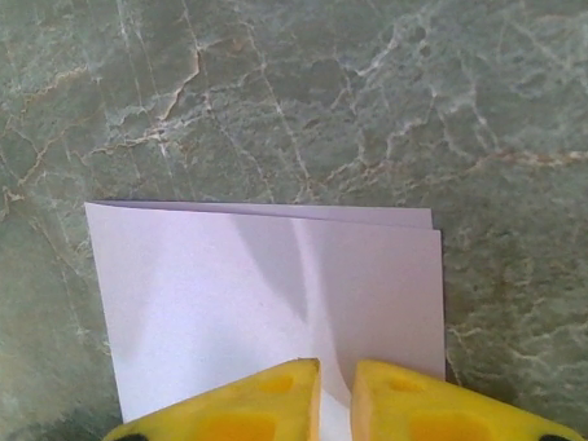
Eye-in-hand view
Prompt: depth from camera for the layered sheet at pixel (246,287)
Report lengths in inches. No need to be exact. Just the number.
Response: 4

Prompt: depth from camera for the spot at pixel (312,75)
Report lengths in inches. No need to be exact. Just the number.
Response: 3

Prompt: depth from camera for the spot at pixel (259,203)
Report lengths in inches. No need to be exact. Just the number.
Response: 4

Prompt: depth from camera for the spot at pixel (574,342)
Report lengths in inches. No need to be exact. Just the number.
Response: 3

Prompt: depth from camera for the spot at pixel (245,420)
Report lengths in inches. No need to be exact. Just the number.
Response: 3

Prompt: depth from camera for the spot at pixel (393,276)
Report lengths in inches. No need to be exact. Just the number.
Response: 3

